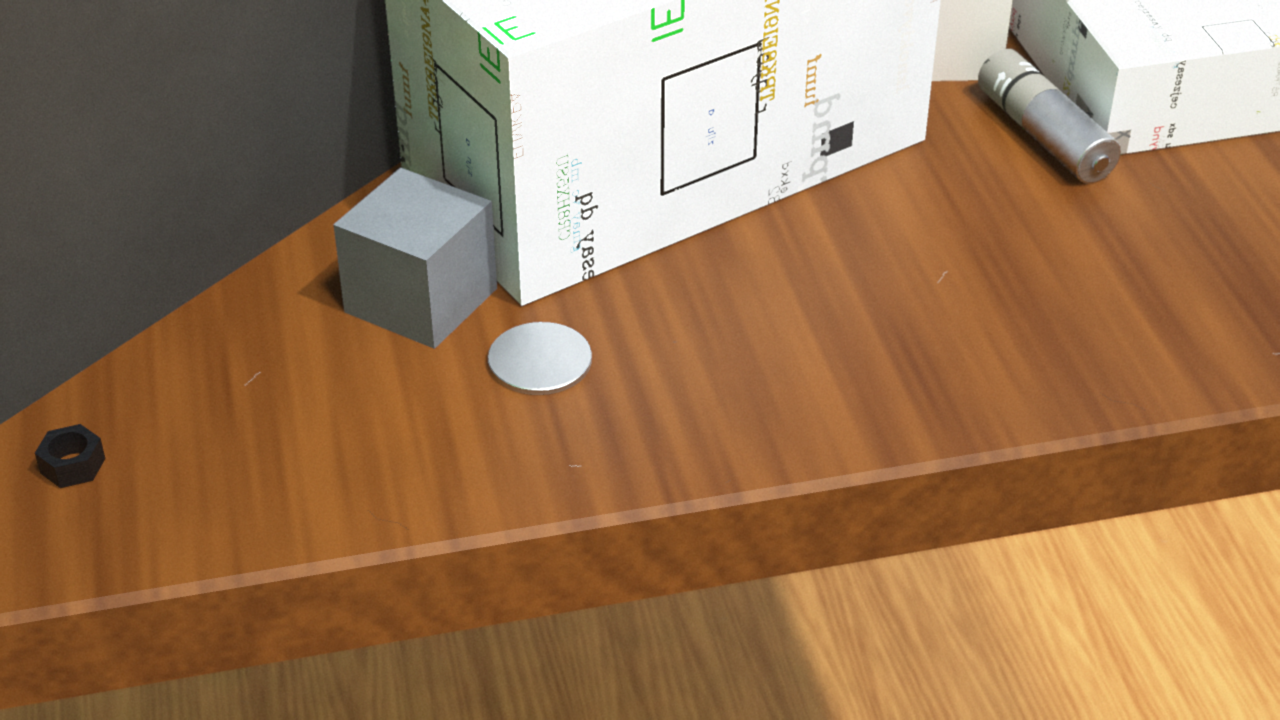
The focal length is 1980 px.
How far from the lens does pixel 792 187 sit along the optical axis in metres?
0.532

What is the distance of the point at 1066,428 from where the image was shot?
464 millimetres

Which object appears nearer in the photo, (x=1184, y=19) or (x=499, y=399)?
(x=499, y=399)

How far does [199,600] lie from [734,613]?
0.855m

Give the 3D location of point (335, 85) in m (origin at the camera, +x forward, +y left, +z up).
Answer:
(0.511, 0.079, 0.071)

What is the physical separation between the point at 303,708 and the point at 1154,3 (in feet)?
2.635

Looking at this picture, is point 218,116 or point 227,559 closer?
point 227,559

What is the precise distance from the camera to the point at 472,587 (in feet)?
1.463

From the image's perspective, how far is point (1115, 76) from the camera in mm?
531

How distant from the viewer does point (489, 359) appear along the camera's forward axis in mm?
480

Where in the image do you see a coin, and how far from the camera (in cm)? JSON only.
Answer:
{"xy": [539, 358], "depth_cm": 48.0}

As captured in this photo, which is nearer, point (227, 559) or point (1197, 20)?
point (227, 559)

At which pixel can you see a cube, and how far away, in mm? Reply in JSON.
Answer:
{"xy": [416, 257], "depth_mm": 470}

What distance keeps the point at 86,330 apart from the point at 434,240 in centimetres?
8.6

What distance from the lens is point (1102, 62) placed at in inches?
21.15

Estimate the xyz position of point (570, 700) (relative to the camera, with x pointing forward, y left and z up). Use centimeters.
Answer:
(120.9, 4.2, -20.8)

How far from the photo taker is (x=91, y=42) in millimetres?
440

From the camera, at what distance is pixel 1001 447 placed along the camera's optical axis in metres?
0.459

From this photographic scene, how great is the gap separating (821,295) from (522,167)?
0.085 meters
